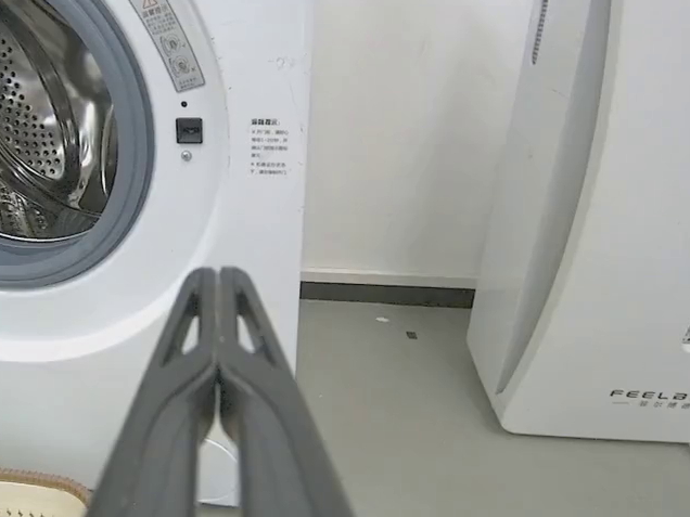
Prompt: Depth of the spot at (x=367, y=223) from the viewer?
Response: The spot at (x=367, y=223) lies at roughly 40 inches from the camera.

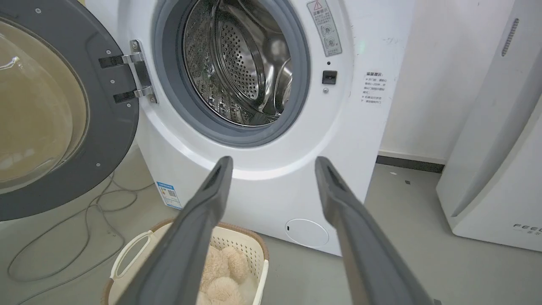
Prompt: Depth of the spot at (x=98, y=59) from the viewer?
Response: The spot at (x=98, y=59) lies at roughly 15 inches from the camera.

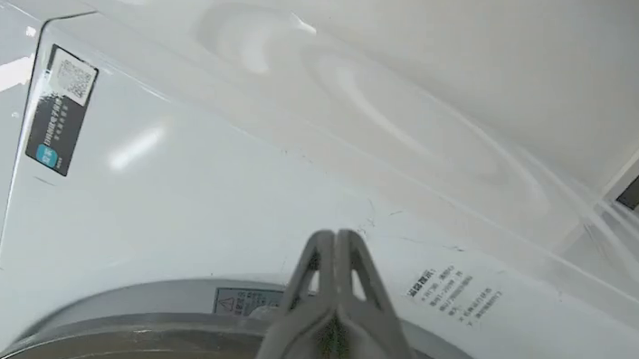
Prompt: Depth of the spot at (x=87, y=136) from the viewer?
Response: The spot at (x=87, y=136) lies at roughly 9 inches from the camera.

